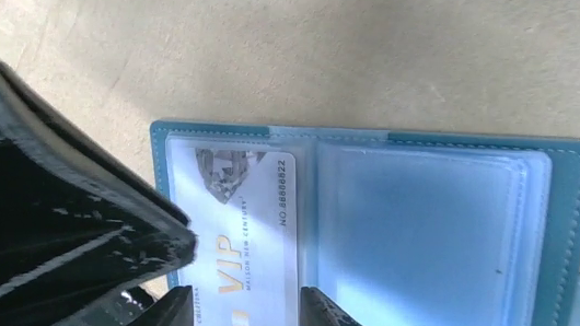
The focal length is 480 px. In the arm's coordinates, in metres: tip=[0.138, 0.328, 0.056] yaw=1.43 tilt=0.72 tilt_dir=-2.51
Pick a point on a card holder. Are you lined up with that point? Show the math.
Card holder: at (435, 244)
Where the gripper would land if lowered straight down: (299, 259)
Error right in the image: about 0.047 m
Error up in the image: about 0.016 m
Image right, in the arm's axes = (cos(yaw), sin(yaw)) = (cos(1.43), sin(1.43)) = (0.140, 0.990)
Image up, in the arm's axes = (-sin(yaw), cos(yaw)) = (-0.990, 0.140)
Move = error right * image right + error up * image up = 0.047 * (0.140, 0.990) + 0.016 * (-0.990, 0.140) = (-0.009, 0.049) m
New position = tip + move = (0.138, 0.328) + (-0.009, 0.049) = (0.129, 0.377) m
Length of the move = sqrt((-0.009)^2 + 0.049^2) = 0.050 m
Lined up (within 0.02 m)? 0.050 >= 0.02, so no
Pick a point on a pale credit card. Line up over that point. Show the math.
Pale credit card: at (243, 239)
Where the gripper would land if lowered straight down: (299, 259)
Error right in the image: about -0.023 m
Error up in the image: about 0.005 m
Image right, in the arm's axes = (cos(yaw), sin(yaw)) = (cos(1.43), sin(1.43)) = (0.140, 0.990)
Image up, in the arm's axes = (-sin(yaw), cos(yaw)) = (-0.990, 0.140)
Move = error right * image right + error up * image up = -0.023 * (0.140, 0.990) + 0.005 * (-0.990, 0.140) = (-0.008, -0.022) m
New position = tip + move = (0.138, 0.328) + (-0.008, -0.022) = (0.130, 0.306) m
Length of the move = sqrt((-0.008)^2 + (-0.022)^2) = 0.023 m
Lined up before moving (within 0.02 m)? 0.023 >= 0.02, so no
